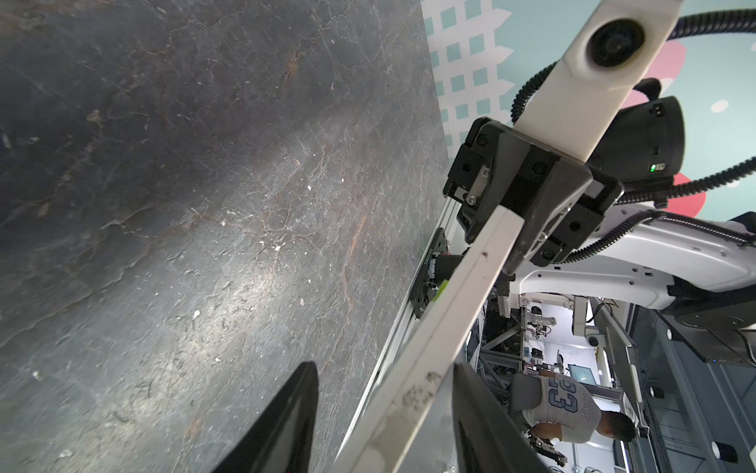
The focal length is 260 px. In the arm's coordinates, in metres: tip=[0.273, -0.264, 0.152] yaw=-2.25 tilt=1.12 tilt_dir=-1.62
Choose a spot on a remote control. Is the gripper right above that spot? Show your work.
Remote control: pixel (449, 311)
Where the gripper would land: (185, 328)
Error right in the image ~ 0.014 m
Error up in the image ~ 0.023 m
Image right, in the arm's axes = (cos(yaw), sin(yaw)) = (cos(-2.25), sin(-2.25)) = (-0.628, -0.778)
Image up, in the arm's axes = (-sin(yaw), cos(yaw)) = (0.778, -0.628)
Move = error right * image right + error up * image up = 0.014 * (-0.628, -0.778) + 0.023 * (0.778, -0.628) = (0.009, -0.025) m
Goal = tip + move = (0.273, -0.264) + (0.009, -0.025) = (0.282, -0.289) m
Length of the move = sqrt(0.009**2 + (-0.025)**2) = 0.027 m
Lined up (within 0.02 m)? 0.027 >= 0.02, so no
